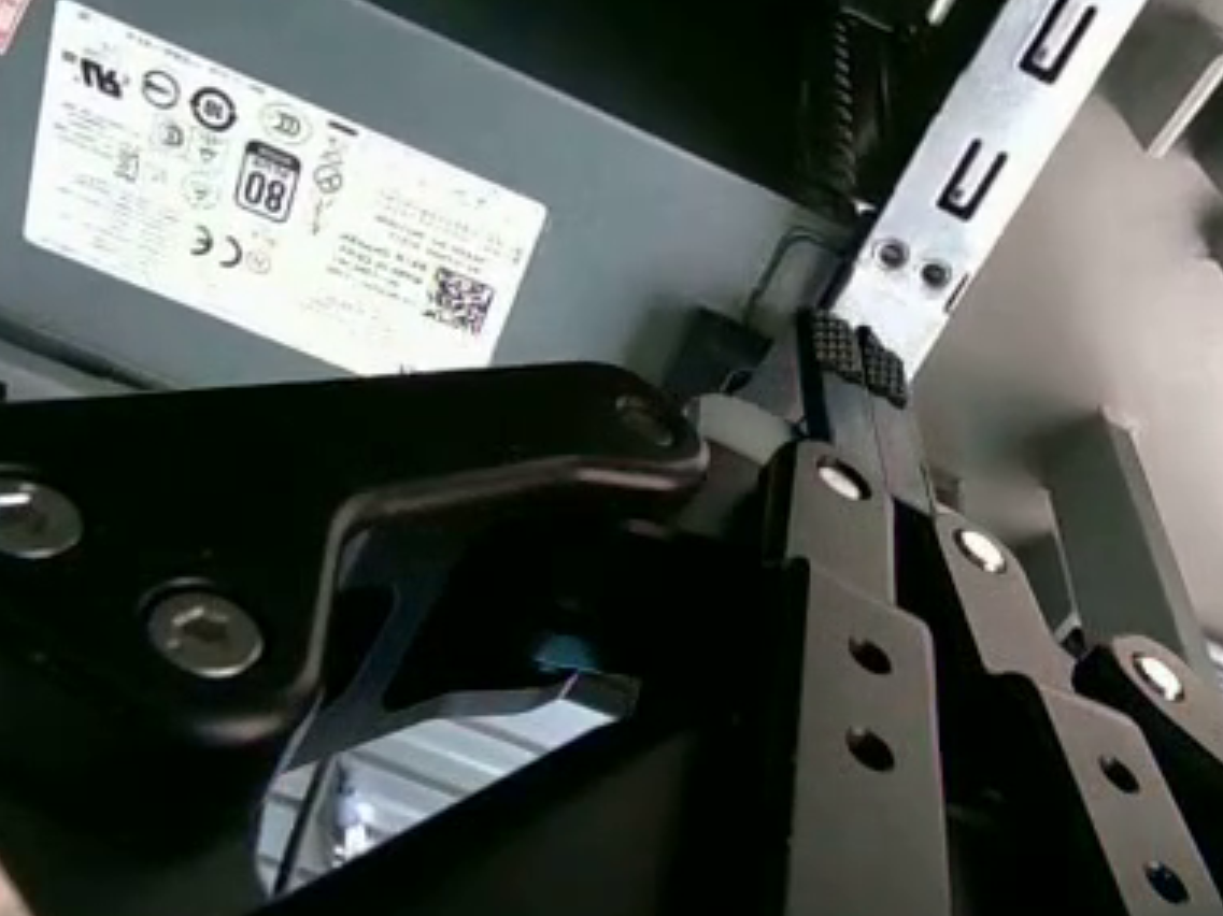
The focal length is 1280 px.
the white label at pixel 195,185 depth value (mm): 202
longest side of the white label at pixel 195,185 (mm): 78
